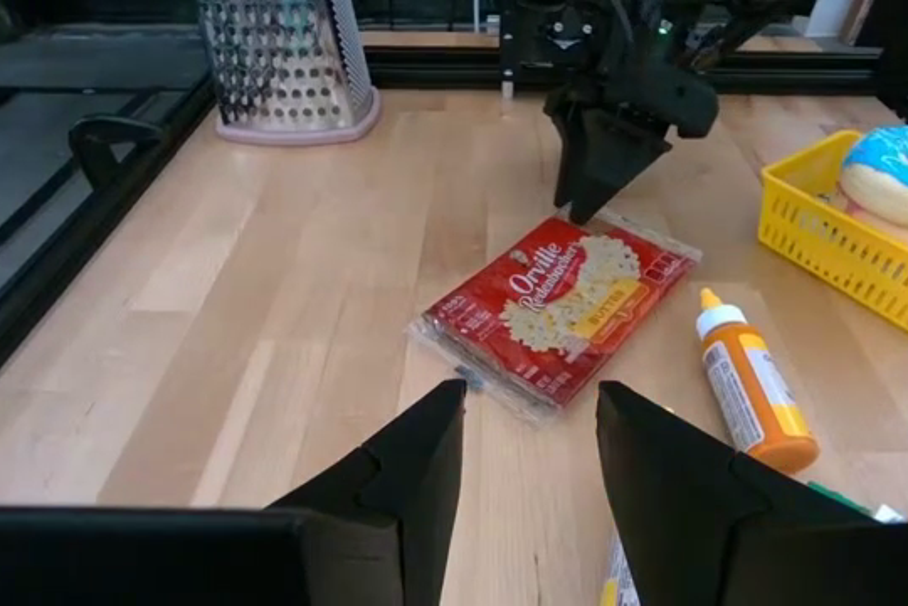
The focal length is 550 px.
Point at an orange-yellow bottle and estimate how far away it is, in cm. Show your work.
Pixel: (765, 421)
Edges: (717, 397), (776, 367)
Apparent size = √((776 − 717)² + (397 − 367)²) = 66 px
True size ≈ 3.3 cm
Distance = focal length × true size / apparent size = 550 × 3.3 / 66 = 27.5 cm
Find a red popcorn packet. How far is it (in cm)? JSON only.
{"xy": [542, 317], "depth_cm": 33.8}
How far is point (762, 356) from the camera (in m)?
0.287
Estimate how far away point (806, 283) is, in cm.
37.7
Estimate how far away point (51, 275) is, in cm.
36.4
